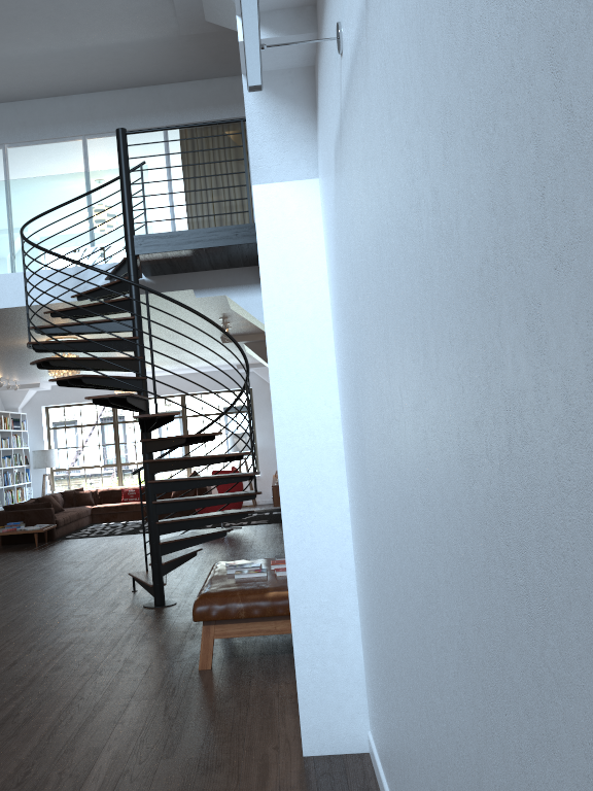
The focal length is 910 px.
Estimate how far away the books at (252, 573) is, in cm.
639.8
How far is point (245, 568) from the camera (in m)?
6.646
